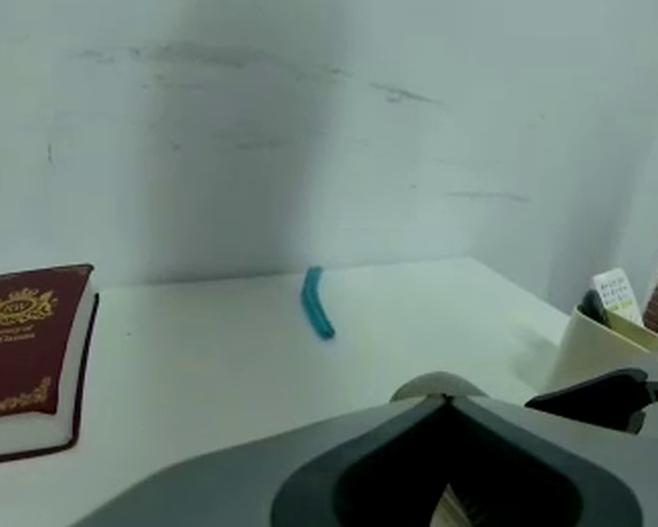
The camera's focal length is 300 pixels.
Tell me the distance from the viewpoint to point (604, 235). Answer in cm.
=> Roughly 80.0 centimetres.
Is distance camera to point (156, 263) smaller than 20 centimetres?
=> nope
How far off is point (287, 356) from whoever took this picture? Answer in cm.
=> Somewhere near 30.6 centimetres.
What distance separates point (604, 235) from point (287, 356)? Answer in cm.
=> That's roughly 115.6 centimetres.
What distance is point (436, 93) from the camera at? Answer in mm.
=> Depth: 418 millimetres.
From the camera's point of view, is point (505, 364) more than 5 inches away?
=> yep
